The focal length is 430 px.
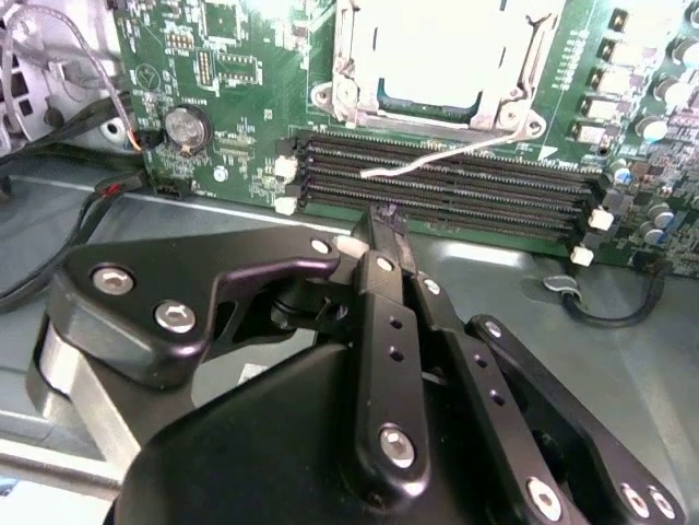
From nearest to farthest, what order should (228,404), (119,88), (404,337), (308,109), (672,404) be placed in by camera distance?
1. (228,404)
2. (404,337)
3. (672,404)
4. (308,109)
5. (119,88)

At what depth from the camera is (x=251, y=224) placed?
0.744 feet

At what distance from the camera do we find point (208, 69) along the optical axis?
0.196 metres

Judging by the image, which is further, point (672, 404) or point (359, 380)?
point (672, 404)

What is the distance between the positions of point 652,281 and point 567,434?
0.465 feet

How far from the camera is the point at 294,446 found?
0.063 m

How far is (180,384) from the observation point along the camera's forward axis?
7.1 centimetres

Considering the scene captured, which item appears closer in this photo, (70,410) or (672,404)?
(70,410)

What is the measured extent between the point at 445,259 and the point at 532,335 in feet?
0.186

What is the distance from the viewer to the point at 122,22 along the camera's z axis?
0.627 feet

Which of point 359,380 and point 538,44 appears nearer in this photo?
point 359,380

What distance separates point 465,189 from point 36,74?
232 mm

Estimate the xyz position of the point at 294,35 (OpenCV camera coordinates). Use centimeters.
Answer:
(-2.3, -9.5, 18.1)

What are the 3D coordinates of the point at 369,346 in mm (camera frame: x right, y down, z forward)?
(4, 16, 81)

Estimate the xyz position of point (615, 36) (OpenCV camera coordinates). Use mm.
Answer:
(100, -84, 161)

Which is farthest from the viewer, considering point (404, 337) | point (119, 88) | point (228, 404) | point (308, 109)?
point (119, 88)

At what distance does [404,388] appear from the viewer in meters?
0.074

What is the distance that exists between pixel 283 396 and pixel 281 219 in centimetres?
16.9

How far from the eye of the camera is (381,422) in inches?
2.55

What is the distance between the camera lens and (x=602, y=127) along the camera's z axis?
17.5 centimetres

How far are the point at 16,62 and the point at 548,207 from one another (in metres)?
0.273

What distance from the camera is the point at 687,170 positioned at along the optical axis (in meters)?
0.185

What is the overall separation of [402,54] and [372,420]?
0.497 ft
